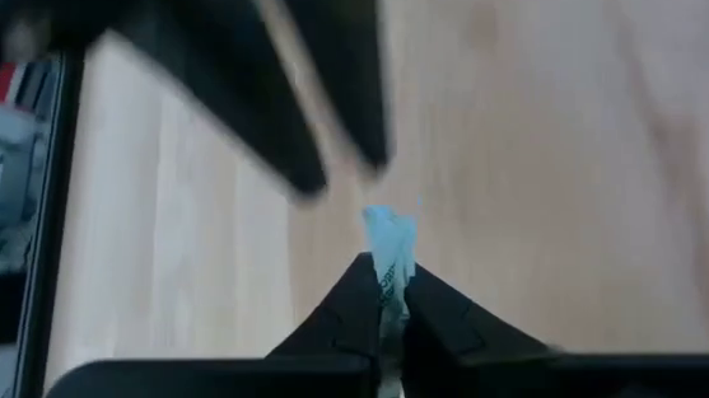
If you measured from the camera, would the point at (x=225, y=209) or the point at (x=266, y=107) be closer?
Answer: the point at (x=266, y=107)
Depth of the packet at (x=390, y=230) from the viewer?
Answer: roughly 3.6in
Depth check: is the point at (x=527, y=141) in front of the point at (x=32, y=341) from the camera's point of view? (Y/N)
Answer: Y
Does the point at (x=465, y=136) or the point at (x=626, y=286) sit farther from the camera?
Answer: the point at (x=465, y=136)
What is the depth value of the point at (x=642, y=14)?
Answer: roughly 7.1in
